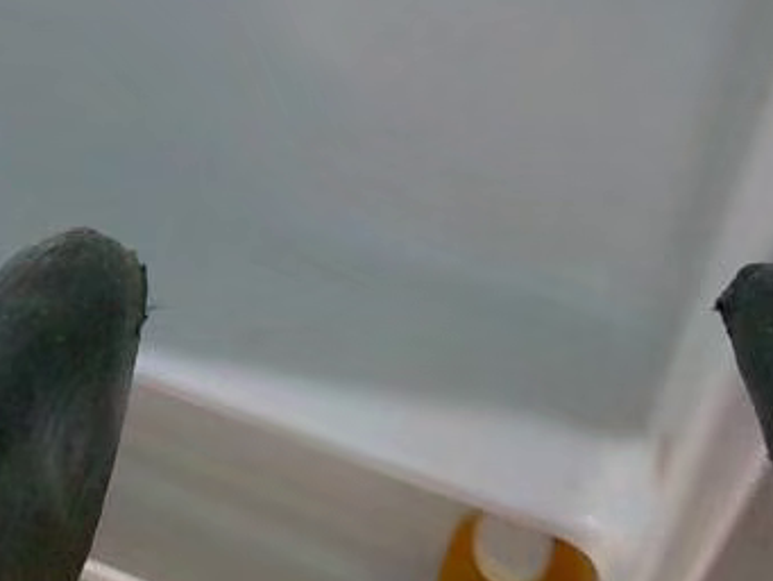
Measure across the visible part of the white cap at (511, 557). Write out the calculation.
Real span ≈ 3.0 cm
Edges: (474, 545), (545, 569)
Apparent span = √((545 - 474)² + (569 - 545)²) = 75 px
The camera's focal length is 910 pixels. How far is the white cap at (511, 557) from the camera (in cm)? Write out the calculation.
Distance = focal length × real span / apparent span = 910 × 3.0 / 75 = 36.4 cm
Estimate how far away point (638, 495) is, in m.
0.205
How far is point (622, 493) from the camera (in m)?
0.208
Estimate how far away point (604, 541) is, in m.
0.208
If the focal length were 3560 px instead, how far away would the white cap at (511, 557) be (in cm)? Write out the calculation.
Distance = focal length × real span / apparent span = 3560 × 3.0 / 75 = 142.4 cm
